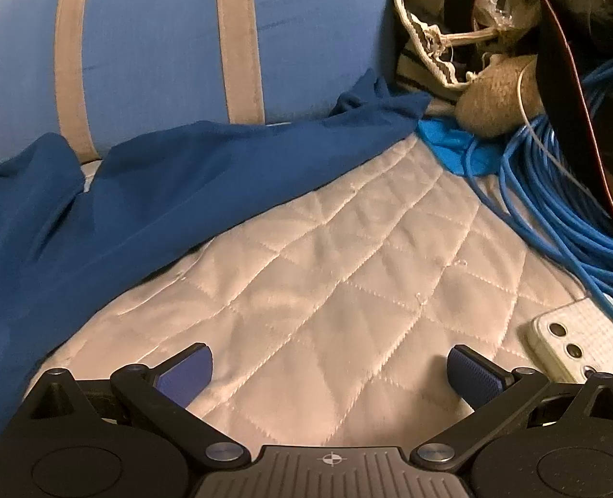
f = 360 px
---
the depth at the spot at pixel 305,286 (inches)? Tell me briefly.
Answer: Estimated at 7.6 in.
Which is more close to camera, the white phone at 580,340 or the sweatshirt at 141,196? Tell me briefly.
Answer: the white phone
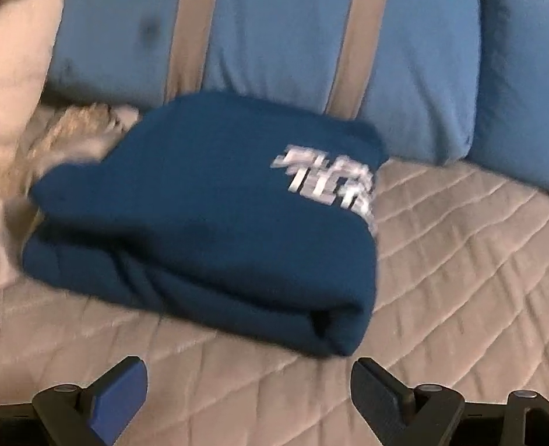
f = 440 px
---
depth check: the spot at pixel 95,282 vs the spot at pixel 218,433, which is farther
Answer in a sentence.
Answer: I'd go with the spot at pixel 95,282.
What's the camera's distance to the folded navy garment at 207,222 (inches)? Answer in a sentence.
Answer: It's 10.3 in away.
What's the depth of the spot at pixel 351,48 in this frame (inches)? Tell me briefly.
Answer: Maybe 19.8 in.
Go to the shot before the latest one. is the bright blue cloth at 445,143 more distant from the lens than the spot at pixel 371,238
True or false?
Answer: True.
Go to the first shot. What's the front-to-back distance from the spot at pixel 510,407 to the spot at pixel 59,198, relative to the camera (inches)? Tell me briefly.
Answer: 8.4 in.
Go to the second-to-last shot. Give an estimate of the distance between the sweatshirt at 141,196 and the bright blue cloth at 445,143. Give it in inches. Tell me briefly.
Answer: roughly 10.9 in
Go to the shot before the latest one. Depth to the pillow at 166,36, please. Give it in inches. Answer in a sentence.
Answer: The camera is 13.3 in from the pillow at 166,36.
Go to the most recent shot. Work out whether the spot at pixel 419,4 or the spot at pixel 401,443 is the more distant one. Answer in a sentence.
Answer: I think the spot at pixel 419,4.
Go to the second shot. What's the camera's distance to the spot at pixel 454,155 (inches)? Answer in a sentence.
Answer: The spot at pixel 454,155 sits about 22.1 in away.
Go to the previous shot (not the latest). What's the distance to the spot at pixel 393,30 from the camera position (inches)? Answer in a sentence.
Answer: It's roughly 14.6 in from the lens.
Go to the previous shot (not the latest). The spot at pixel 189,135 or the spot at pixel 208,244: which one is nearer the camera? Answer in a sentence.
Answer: The spot at pixel 208,244 is nearer.
